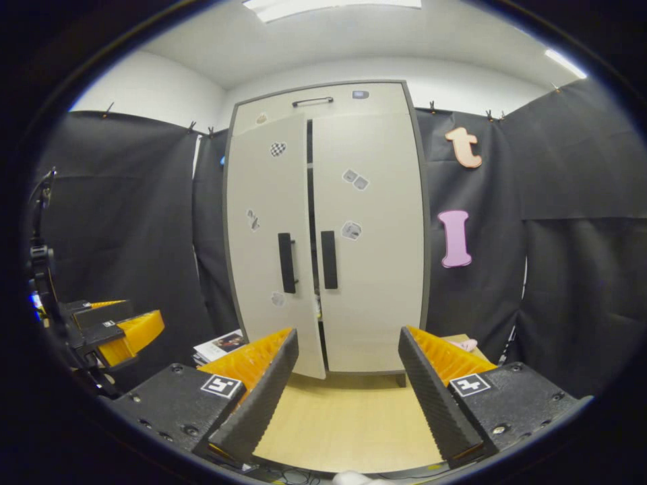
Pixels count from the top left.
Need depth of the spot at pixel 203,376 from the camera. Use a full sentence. The camera is separated from the spot at pixel 203,376 by 6.7cm.
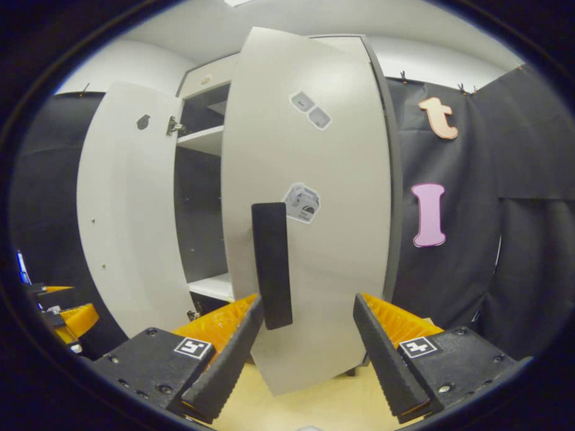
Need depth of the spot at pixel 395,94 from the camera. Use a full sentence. The camera is separated from the spot at pixel 395,94 by 72.0cm.
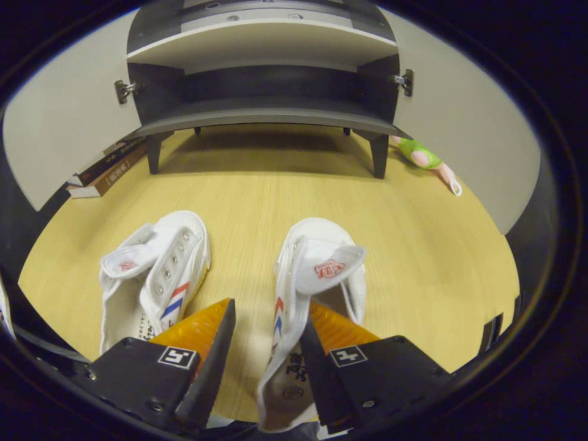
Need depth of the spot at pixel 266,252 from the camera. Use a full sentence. The camera is separated from the spot at pixel 266,252 by 22.1cm.
